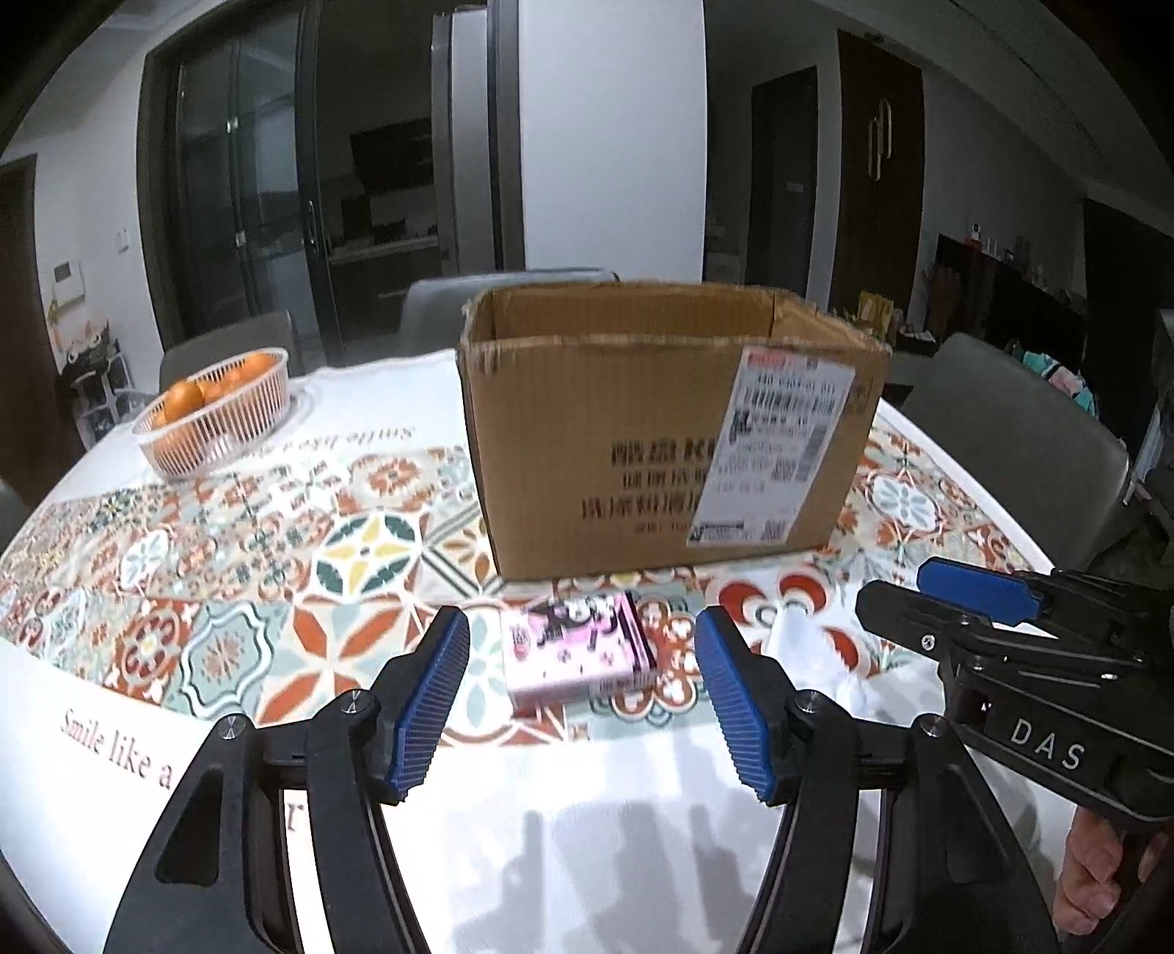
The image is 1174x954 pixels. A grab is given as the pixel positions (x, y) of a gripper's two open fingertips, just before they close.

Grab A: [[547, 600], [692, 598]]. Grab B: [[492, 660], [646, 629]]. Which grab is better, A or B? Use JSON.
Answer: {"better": "B", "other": "slips"}

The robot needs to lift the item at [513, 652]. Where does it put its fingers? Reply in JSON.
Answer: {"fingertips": [[491, 677], [657, 649]]}

